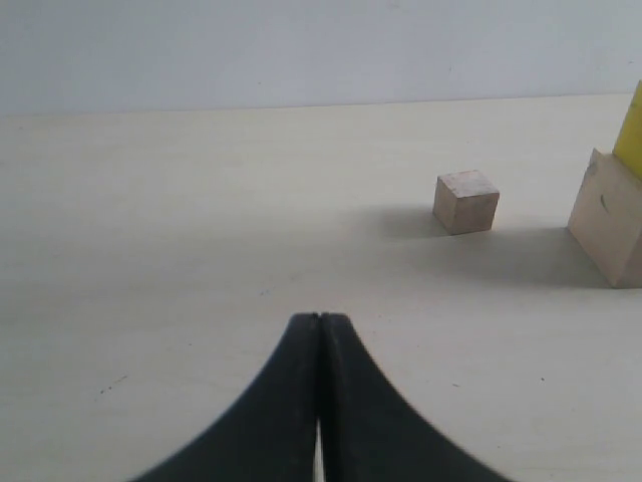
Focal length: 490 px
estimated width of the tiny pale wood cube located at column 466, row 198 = 5.7 cm.
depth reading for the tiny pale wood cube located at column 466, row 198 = 41.6 cm.
